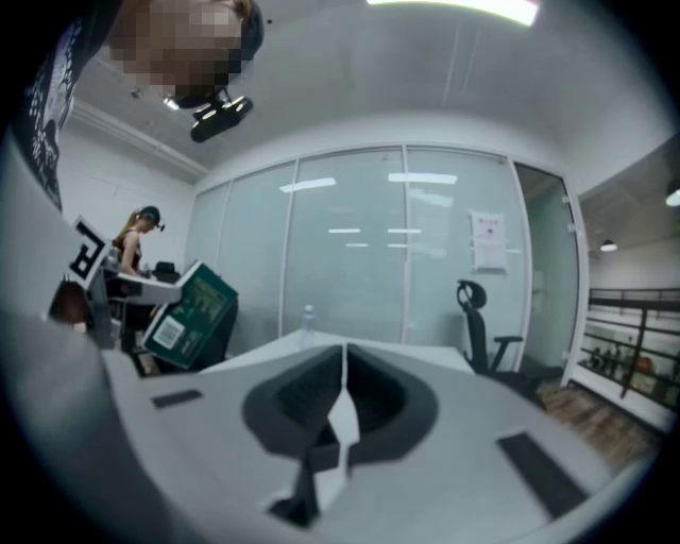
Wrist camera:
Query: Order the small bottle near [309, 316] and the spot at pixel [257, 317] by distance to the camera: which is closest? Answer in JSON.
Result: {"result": "small bottle near [309, 316]"}
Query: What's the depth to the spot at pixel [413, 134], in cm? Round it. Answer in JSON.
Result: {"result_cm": 123}
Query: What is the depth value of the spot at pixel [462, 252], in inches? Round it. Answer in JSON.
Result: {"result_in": 42}
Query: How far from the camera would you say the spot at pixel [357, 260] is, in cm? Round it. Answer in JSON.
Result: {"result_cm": 128}
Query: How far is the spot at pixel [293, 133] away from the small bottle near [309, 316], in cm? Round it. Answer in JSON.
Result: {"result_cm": 223}
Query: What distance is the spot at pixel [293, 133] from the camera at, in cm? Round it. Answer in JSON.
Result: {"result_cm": 164}
